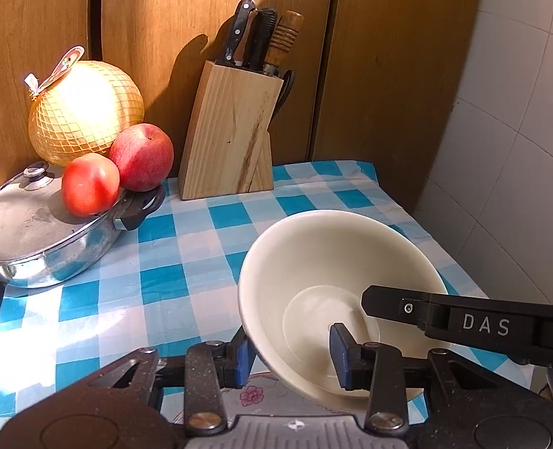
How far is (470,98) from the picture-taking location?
602 mm

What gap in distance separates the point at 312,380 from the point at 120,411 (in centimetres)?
10.8

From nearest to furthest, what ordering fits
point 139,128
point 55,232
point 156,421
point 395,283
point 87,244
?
point 156,421
point 395,283
point 55,232
point 87,244
point 139,128

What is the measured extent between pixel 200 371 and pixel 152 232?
1.251ft

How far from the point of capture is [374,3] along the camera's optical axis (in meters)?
0.446

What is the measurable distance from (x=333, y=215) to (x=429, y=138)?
2.193 feet

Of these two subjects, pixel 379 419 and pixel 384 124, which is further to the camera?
pixel 384 124

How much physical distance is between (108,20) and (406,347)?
0.531m

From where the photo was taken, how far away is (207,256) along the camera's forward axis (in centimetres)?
39.6

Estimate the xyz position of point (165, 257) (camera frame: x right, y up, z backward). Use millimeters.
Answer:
(-146, -41, -387)

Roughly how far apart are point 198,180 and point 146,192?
121 millimetres

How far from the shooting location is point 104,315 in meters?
0.302

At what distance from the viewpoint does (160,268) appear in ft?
1.216

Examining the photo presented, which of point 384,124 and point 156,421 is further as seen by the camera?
point 384,124

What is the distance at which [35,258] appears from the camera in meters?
0.260

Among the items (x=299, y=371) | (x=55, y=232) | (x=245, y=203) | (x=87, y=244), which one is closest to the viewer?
(x=299, y=371)

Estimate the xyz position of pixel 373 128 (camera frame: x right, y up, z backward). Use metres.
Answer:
(0.206, 0.212, -0.631)

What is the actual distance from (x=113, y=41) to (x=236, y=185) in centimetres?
32.3

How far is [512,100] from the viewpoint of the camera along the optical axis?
19.33 inches

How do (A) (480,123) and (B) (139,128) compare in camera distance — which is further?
(A) (480,123)

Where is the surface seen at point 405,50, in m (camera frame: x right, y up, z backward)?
(0.256, 0.368, -0.526)

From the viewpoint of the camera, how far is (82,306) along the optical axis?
306mm

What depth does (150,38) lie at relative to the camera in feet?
1.261
